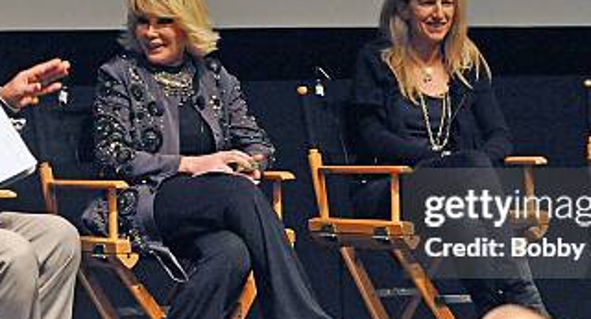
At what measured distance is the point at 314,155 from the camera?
33.0ft

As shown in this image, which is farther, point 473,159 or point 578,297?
point 578,297

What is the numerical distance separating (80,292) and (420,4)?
1.64 meters

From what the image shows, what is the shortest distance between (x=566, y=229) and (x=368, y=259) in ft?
2.24

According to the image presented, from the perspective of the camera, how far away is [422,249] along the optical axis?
10192mm

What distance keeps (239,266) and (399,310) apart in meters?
2.46

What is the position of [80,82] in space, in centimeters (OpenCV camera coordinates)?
(-66, -24, 1097)

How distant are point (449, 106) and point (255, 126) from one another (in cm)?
66

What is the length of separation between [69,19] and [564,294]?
193 centimetres

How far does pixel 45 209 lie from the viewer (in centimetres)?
1038

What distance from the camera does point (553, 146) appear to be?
455 inches

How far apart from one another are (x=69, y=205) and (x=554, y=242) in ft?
5.07

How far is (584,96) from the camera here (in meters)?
11.6

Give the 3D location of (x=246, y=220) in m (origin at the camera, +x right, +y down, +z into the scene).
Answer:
(-0.13, 0.16, 9.16)

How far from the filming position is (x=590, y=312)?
38.1ft

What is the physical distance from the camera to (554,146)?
11.6 meters

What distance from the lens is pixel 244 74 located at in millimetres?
11175

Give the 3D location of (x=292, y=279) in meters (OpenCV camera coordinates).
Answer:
(-0.01, 0.31, 9.07)

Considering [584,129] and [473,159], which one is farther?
[584,129]

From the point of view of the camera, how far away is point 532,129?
454 inches

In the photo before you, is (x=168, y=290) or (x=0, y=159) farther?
(x=168, y=290)
